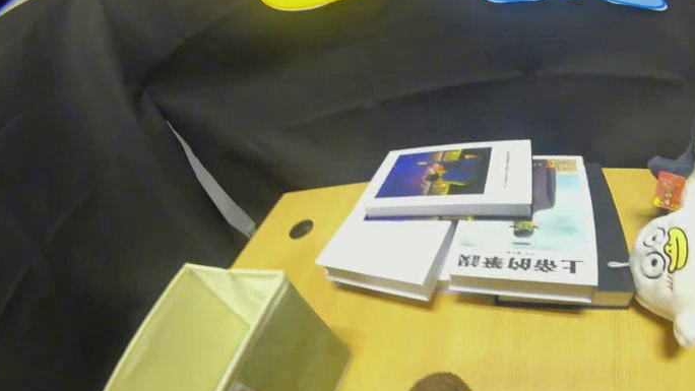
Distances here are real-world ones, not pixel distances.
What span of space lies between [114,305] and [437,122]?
0.940m

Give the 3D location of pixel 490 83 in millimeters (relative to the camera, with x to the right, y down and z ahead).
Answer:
(242, -243, 531)

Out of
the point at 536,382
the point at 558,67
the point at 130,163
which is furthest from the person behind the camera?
the point at 130,163

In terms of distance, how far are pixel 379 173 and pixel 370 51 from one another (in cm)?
28.2

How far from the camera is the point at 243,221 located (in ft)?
3.759

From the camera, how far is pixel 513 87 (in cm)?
51.5

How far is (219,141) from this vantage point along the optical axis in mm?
902

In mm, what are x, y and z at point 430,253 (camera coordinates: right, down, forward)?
(98, 77, 380)

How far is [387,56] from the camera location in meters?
0.580

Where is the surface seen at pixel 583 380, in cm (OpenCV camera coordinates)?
(23.9, 19.7, 22.1)

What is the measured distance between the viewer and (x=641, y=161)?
45.5 centimetres

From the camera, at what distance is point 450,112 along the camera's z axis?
0.600m

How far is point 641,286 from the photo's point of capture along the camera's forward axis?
0.236 m

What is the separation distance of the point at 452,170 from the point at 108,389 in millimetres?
572

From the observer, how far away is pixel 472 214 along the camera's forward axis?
1.320ft

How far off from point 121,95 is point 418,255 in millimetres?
972

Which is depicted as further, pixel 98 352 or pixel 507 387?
pixel 98 352

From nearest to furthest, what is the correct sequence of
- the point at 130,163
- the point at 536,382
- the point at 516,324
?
1. the point at 536,382
2. the point at 516,324
3. the point at 130,163

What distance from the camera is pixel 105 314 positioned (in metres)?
0.670

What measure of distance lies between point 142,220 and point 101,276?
21.8 cm

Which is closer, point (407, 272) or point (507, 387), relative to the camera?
point (507, 387)

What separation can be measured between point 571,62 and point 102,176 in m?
1.089
